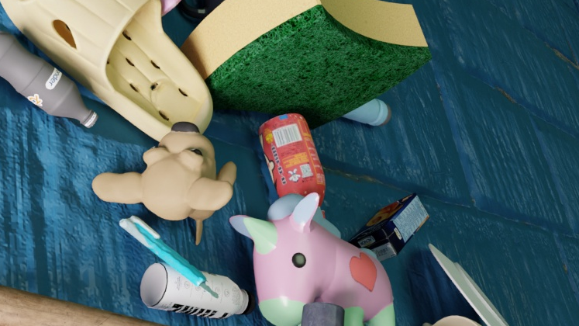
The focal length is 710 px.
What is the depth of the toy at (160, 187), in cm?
66.9
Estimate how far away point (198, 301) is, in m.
0.637
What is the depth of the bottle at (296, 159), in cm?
82.9
